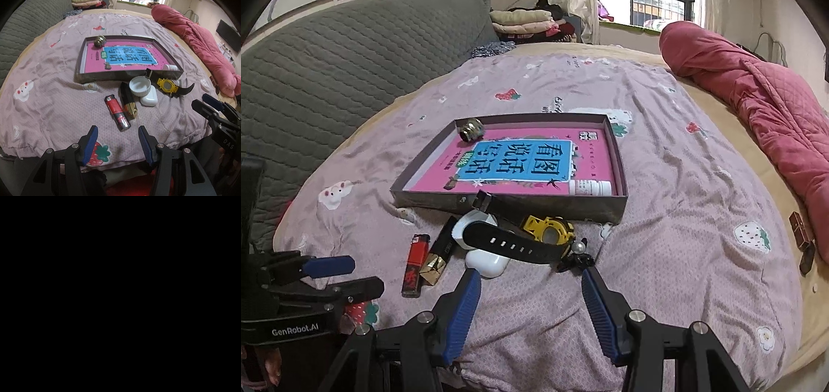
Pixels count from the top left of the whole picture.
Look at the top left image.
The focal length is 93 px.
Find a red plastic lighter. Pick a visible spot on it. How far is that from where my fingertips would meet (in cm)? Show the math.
Where the fingertips would meet: at (118, 127), depth ≈ 13.1 cm
Red plastic lighter: at (117, 112), depth ≈ 18.3 cm
Forward = object depth − fingertip depth = 18.3 − 13.1 = 5.2 cm
Right of the fingertips ≈ -0.2 cm
Down from the fingertips ≈ -1.7 cm
Straight-line distance = √(forward² + right² + down²) = √(5.2² + (-0.2)² + (-1.7)²) = 5.5 cm
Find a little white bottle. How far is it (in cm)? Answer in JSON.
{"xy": [171, 67], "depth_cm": 23.0}
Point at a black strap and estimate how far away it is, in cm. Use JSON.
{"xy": [167, 87], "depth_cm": 22.7}
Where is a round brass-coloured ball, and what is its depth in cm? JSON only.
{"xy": [99, 41], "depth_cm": 26.2}
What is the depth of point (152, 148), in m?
0.07
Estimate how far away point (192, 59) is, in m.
0.38
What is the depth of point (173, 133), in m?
0.18
